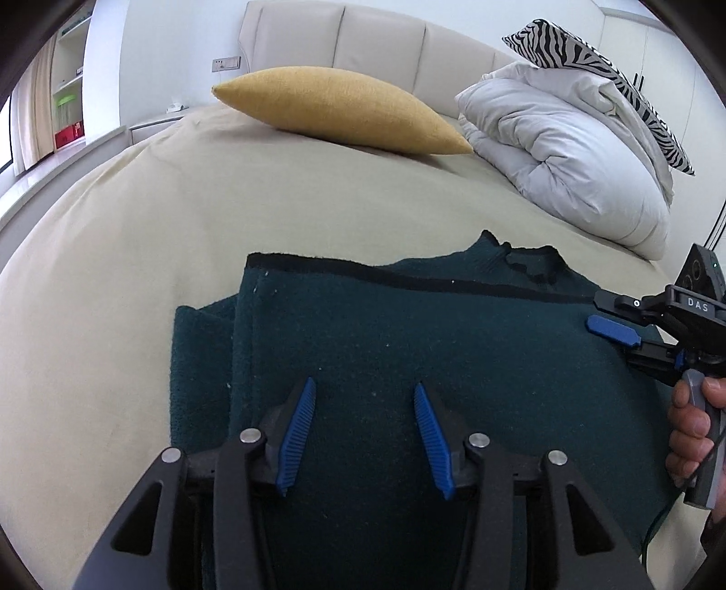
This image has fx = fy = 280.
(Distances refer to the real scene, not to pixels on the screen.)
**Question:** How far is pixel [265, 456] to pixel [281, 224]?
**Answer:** 16.8 cm.

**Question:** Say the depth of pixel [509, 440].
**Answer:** 11.2 cm.

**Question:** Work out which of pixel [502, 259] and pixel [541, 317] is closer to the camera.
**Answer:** Pixel [541, 317].

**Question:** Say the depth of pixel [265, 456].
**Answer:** 7.2 cm.

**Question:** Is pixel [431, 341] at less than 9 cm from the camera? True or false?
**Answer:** False.

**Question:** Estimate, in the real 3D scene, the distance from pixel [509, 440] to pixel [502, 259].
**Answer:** 15.4 cm.

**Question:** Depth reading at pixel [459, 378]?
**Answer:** 12.7 cm.

